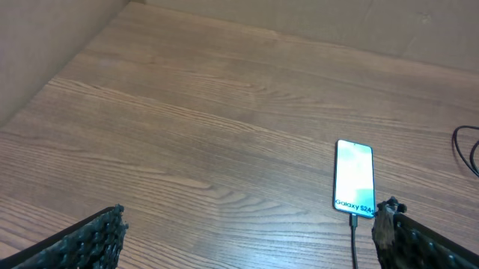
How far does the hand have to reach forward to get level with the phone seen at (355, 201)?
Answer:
283 mm
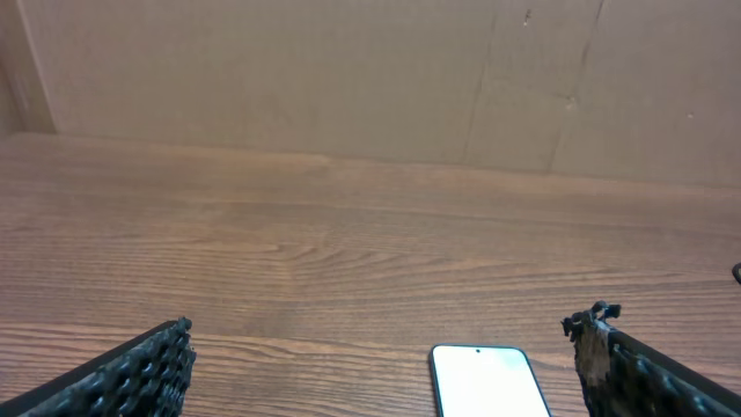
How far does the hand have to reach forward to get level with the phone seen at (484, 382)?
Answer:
117 mm
